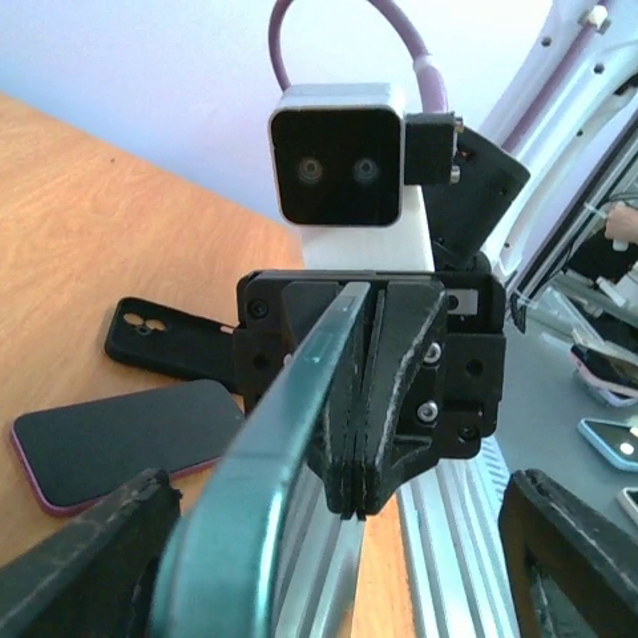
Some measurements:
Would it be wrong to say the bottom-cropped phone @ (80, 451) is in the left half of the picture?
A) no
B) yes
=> A) no
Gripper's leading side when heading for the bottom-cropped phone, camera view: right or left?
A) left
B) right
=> A) left
